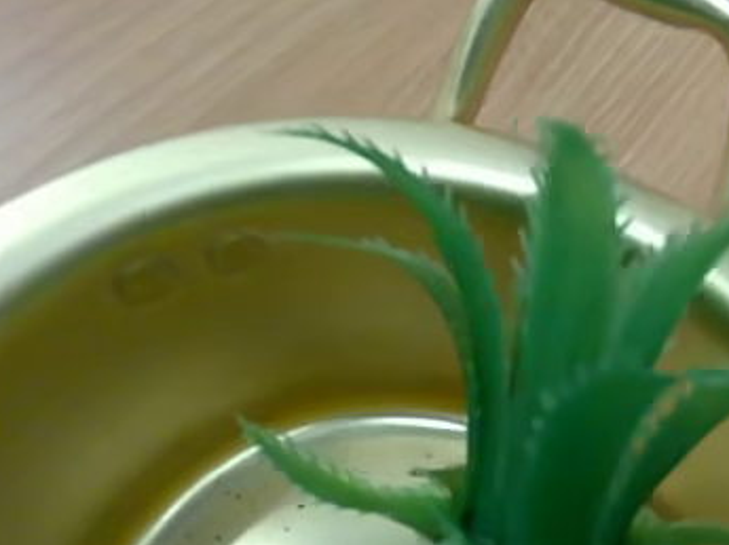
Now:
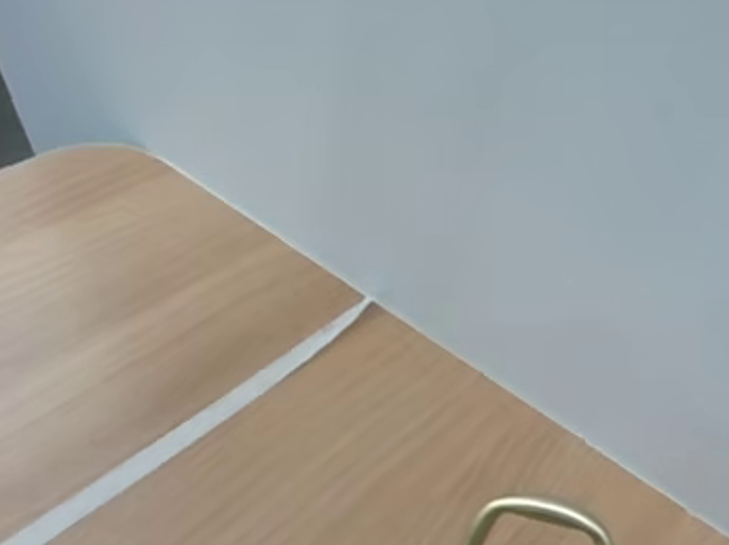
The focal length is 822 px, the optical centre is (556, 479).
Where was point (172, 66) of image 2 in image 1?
out of view
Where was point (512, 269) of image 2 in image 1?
out of view
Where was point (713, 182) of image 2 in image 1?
out of view
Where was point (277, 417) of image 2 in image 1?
out of view
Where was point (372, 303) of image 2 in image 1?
out of view
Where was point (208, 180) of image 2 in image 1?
out of view
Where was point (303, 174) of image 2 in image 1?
out of view
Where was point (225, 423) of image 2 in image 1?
out of view
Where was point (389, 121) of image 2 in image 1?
out of view
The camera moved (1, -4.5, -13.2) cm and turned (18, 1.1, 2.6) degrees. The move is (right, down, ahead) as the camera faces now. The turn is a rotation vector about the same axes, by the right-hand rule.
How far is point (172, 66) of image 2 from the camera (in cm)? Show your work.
Match in image 1: out of view, so can't triangulate
Estimated depth ~ 42.8 cm
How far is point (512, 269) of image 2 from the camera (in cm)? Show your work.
Match in image 1: out of view, so can't triangulate
Estimated depth ~ 37.3 cm
